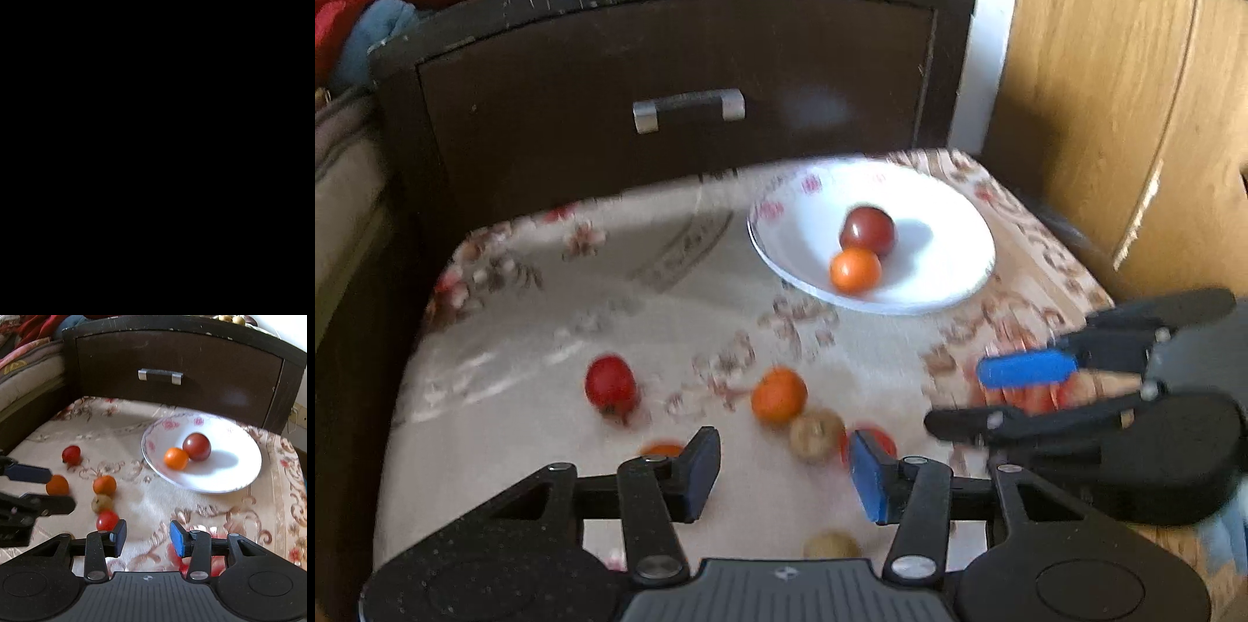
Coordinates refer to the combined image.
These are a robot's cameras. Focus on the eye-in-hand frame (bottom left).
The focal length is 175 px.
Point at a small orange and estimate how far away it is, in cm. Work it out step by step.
Location: (175, 458)
Opposite edges: (165, 453), (187, 464)
Size in the image = sqrt((187 - 165)^2 + (464 - 453)^2) = 25 px
Real size ≈ 3.4 cm
Distance from the camera = focal length * real size / size in the image = 175 * 3.4 / 25 = 23.8 cm
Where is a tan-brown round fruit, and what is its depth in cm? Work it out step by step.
Location: (101, 502)
Opposite edges: (91, 504), (113, 504)
Size in the image = 113 - 91 = 22 px
Real size ≈ 2.7 cm
Distance from the camera = focal length * real size / size in the image = 175 * 2.7 / 22 = 21.5 cm
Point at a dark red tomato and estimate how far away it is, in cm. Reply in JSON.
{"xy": [196, 446], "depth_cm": 23.6}
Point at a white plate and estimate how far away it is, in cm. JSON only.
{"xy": [223, 480], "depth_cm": 23.2}
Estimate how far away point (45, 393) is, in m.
0.374
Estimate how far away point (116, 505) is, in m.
0.227
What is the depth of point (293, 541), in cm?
16.6
